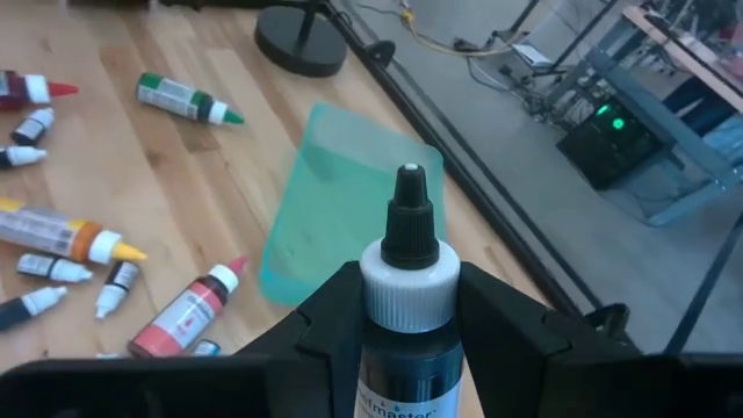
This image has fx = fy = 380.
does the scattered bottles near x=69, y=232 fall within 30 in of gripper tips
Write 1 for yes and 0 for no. 1
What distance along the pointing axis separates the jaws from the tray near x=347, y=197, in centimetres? 37.5 cm
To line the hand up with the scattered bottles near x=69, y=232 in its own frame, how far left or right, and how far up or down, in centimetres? 26.0 cm to the left, 6.8 cm down
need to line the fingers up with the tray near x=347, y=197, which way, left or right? left
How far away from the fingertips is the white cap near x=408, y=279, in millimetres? 17 mm
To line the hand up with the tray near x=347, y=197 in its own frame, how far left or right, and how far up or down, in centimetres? 4.4 cm to the left, 10.2 cm down
